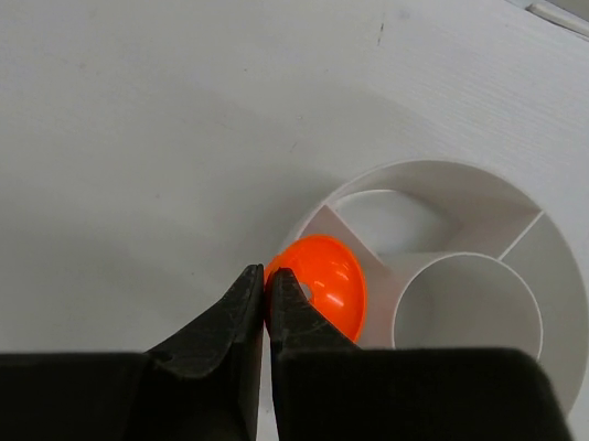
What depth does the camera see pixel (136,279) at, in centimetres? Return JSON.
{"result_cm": 26.5}
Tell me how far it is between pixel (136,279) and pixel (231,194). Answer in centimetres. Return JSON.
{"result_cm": 8.0}
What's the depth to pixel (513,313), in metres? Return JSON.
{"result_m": 0.187}
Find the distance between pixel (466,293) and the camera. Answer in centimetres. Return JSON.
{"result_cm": 21.4}
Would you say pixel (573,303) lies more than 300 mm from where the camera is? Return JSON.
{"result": false}
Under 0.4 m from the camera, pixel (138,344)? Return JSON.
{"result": true}
